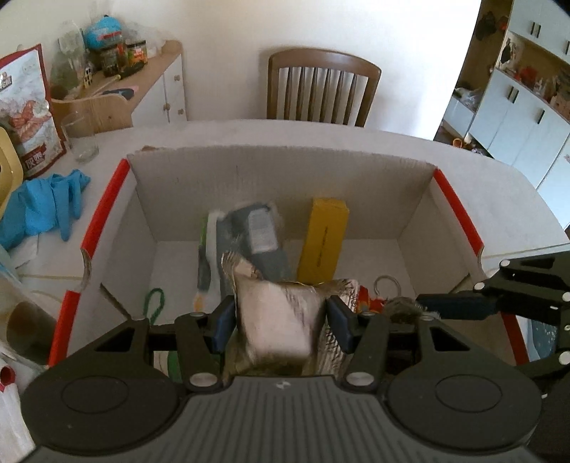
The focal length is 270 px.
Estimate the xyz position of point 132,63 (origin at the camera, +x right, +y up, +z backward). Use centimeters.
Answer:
(-43.8, 51.0, -56.7)

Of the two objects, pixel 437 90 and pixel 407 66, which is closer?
pixel 407 66

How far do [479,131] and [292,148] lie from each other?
2702mm

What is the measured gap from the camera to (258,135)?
40.0 cm

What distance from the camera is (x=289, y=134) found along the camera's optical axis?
40.8 centimetres

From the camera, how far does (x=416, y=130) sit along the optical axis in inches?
47.06

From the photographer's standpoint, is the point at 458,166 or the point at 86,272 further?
the point at 458,166

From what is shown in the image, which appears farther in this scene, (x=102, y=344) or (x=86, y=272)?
(x=86, y=272)

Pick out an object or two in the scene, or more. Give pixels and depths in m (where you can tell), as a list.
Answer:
- wooden chair (321, 89): 0.935 m
- cluttered sideboard (143, 86): 0.489 m
- yellow carton (322, 237): 0.214 m
- glass (80, 137)
- silver-white foil pouch (278, 321): 0.121 m
- red snack bag (29, 110)

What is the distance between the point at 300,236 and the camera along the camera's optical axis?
27.1 centimetres

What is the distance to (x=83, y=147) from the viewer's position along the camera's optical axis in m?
0.319

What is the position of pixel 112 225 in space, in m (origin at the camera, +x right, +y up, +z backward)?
(-0.114, 0.008, -0.154)

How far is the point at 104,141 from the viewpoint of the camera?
37.2 centimetres

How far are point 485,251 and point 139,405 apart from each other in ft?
1.347

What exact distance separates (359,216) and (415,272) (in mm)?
83

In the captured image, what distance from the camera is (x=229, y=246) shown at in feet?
0.626

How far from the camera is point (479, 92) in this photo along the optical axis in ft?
5.841

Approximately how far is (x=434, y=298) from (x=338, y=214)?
99mm
